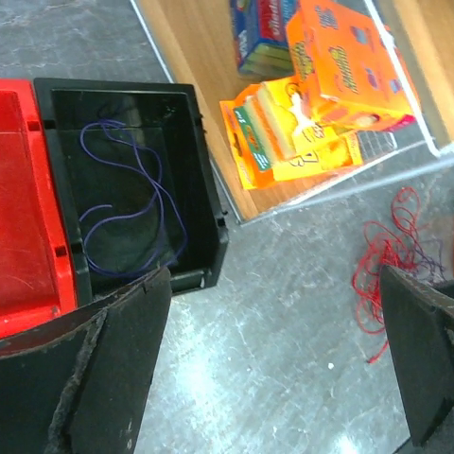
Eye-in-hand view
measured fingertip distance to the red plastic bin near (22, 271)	25.4 cm
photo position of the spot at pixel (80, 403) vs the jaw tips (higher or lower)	lower
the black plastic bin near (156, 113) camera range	34.2 cm
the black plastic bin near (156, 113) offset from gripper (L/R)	left 11.0 cm
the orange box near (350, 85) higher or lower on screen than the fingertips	higher
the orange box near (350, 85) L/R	right
